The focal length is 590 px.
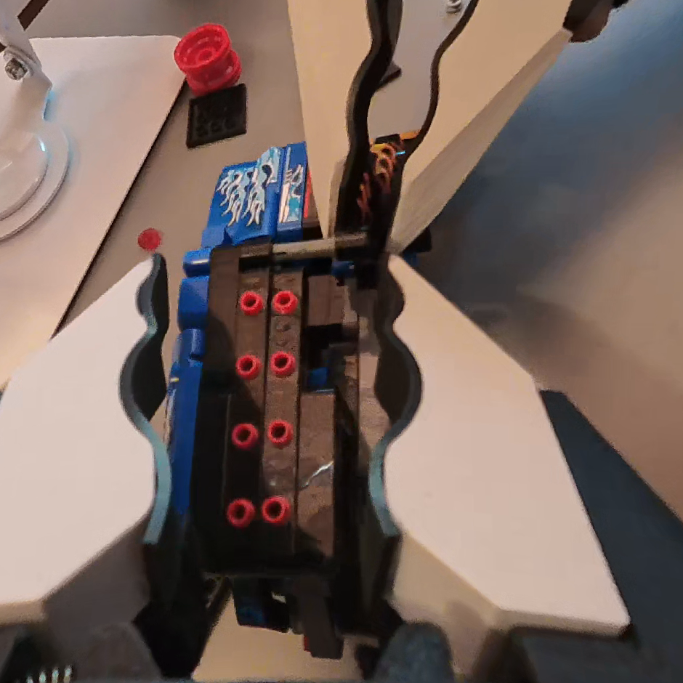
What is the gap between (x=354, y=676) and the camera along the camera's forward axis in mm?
183

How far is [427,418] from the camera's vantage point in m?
0.089

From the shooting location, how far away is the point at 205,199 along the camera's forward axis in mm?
273

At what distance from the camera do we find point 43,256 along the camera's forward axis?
0.279 meters

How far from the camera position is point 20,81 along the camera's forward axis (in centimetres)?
34.0

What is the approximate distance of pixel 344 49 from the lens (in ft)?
0.442

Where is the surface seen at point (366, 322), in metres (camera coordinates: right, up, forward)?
(0.005, 0.005, 0.152)

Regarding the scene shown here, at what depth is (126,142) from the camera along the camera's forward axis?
299mm

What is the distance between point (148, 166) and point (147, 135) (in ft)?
0.060

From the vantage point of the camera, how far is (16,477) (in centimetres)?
7.3

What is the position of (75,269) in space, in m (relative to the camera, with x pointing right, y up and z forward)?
(-0.131, 0.036, 0.271)

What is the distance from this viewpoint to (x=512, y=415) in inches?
3.58

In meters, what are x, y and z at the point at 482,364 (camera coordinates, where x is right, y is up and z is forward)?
(0.023, -0.003, 0.101)
